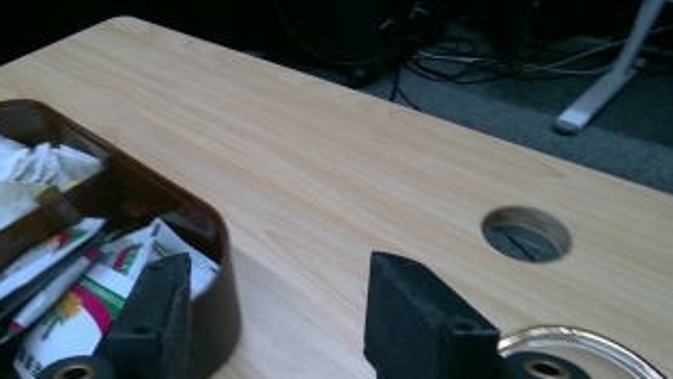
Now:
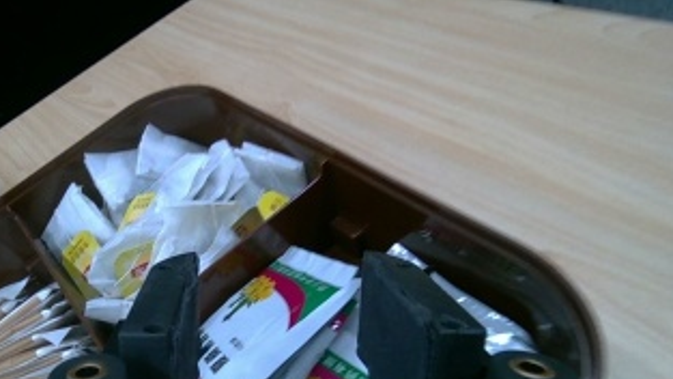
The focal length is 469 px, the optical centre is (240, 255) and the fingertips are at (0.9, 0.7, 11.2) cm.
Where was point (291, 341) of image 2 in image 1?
[51, 262]
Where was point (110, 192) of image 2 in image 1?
out of view
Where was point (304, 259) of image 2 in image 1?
[85, 222]
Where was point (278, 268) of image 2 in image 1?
[68, 229]
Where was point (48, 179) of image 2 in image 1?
out of view
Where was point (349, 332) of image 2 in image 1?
[101, 263]
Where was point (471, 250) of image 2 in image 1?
[203, 221]
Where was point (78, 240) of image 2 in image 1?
out of view
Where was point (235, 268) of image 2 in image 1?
[38, 231]
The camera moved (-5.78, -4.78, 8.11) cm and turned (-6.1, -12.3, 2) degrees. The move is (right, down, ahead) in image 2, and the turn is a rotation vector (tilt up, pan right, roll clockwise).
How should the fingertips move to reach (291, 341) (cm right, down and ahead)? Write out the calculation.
Same point in image 1: (51, 262)
Lens distortion: small
Corrected for the turn = (51, 262) rotated by (6.1, 12.3, -2) degrees = (159, 217)
Disparity in x = 159 - 291 = -132 px
Pixels from centre = 159 - 240 = -81 px
Depth = (focal length * move right - pixels from centre * move ahead) / disparity = (469 * (-5.78) - (-81) * 8.11) / (-132) = (-2710.82 - (-656.91)) / (-132) = -2053.91 / (-132) = 15.6 cm
Right of the camera = (x - centre x) * depth / focal length = (291 - 240) * 15.6 / 469 = 1.7 cm
Down from the camera = (y - centre y) * depth / focal length = (341 - 255) * 15.6 / 469 = 2.9 cm
Offset = (right, down, depth) - fingertips = (1.7, 2.9, 15.6) - (0.9, 0.7, 11.2) = (0.8, 2.2, 4.4) cm
Would closing now pinch that exact spot? no
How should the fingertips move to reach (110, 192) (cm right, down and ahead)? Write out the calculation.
Same point in image 1: out of view, so can't triangulate
Depth ~ 25.6 cm
Right of the camera = (x - centre x) * depth / focal length = (110 - 240) * 25.6 / 469 = -7.1 cm
Down from the camera = (y - centre y) * depth / focal length = (192 - 255) * 25.6 / 469 = -3.4 cm
Offset = (right, down, depth) - fingertips = (-7.1, -3.4, 25.6) - (0.9, 0.7, 11.2) = (-8.0, -4.1, 14.4) cm
Would closing now pinch that exact spot? no
